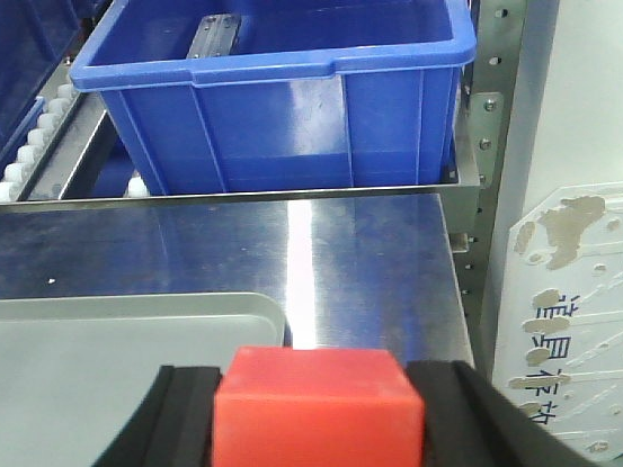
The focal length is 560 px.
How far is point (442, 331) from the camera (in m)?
0.395
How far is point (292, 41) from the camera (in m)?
0.796
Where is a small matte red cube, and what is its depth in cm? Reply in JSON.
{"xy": [313, 422], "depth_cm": 8.8}
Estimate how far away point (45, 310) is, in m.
0.448
